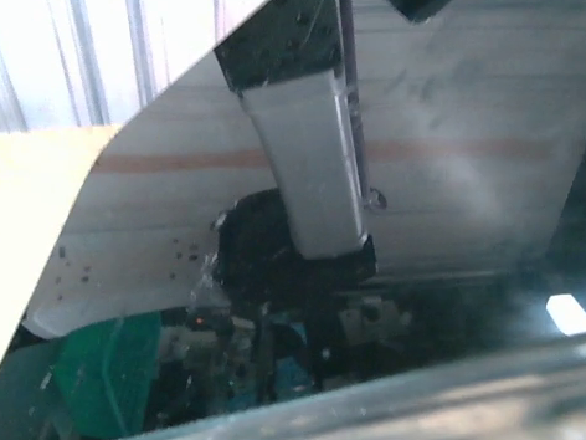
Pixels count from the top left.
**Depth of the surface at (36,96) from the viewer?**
696 mm

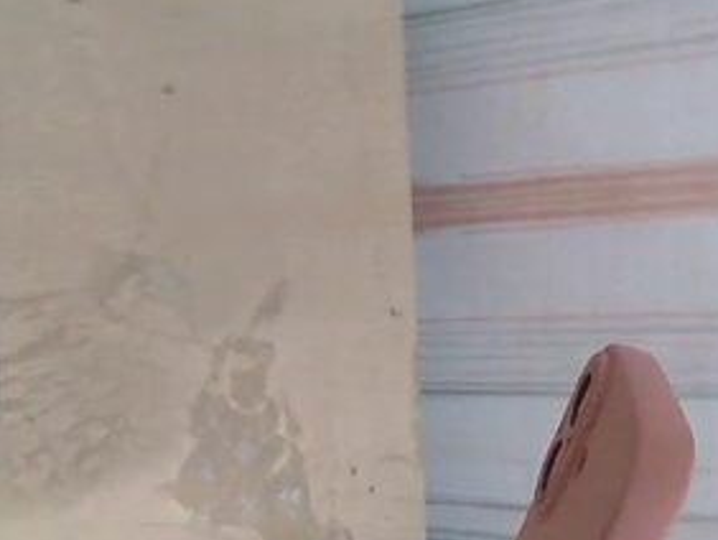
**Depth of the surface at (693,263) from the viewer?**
581 mm

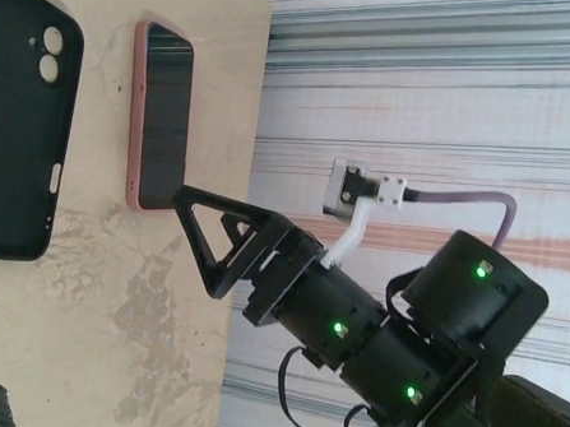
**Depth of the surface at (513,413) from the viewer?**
84 mm

